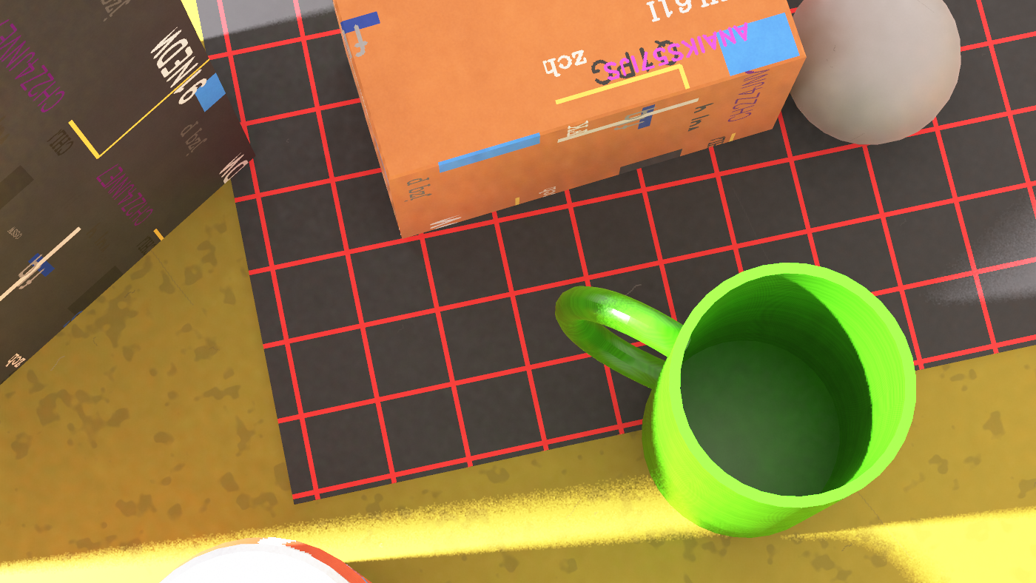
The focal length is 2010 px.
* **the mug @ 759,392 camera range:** 650 mm.
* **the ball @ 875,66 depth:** 619 mm.
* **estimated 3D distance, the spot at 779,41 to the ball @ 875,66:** 42 mm.
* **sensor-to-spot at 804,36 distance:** 631 mm.
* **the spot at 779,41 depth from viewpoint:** 593 mm.
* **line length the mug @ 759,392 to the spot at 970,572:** 88 mm.
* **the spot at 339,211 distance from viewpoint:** 665 mm.
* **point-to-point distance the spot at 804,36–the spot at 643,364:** 115 mm.
